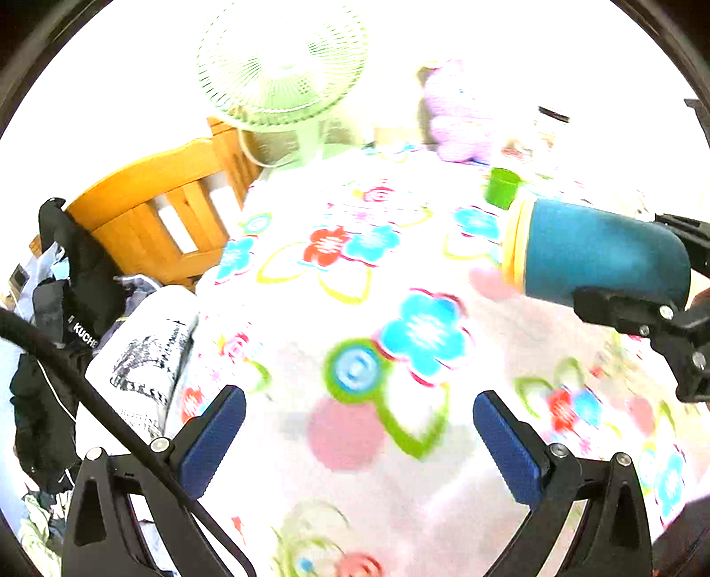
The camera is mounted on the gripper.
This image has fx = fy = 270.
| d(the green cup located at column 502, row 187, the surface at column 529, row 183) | 145 mm. |
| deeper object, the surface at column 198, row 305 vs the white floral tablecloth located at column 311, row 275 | The surface at column 198, row 305. |
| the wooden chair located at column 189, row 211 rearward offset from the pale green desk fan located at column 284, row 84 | 293 mm. |
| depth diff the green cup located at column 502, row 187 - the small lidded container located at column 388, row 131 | -120 mm. |
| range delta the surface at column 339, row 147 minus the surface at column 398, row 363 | 227 mm. |
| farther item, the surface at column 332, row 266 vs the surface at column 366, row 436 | The surface at column 332, row 266. |
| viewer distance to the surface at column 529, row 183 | 374 mm. |
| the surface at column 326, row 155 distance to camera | 421 mm. |
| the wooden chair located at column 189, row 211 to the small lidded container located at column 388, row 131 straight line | 464 mm. |
